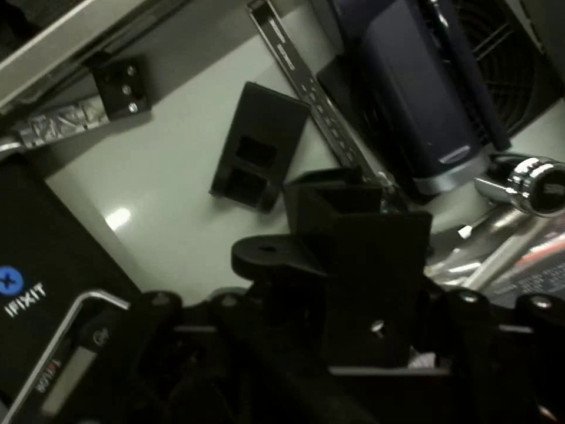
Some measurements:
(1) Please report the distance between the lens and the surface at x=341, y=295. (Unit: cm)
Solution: ~13.6 centimeters.
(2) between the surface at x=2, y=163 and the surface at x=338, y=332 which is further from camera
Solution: The surface at x=2, y=163.
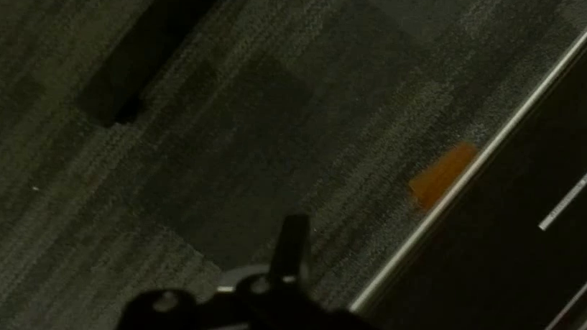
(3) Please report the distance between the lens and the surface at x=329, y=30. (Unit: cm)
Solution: ~89.7 centimeters.
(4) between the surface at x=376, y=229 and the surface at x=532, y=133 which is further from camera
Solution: The surface at x=376, y=229.
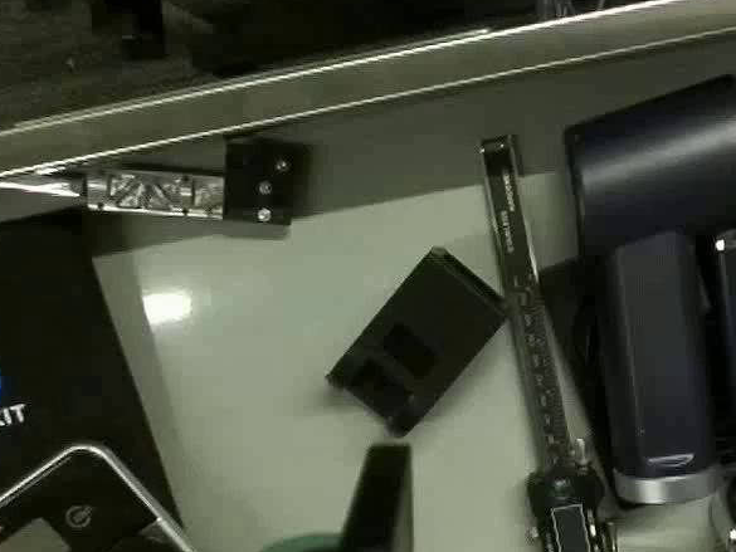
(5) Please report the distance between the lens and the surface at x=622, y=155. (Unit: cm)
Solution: ~36.9 centimeters.
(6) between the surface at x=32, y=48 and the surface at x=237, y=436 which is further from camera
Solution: The surface at x=32, y=48.
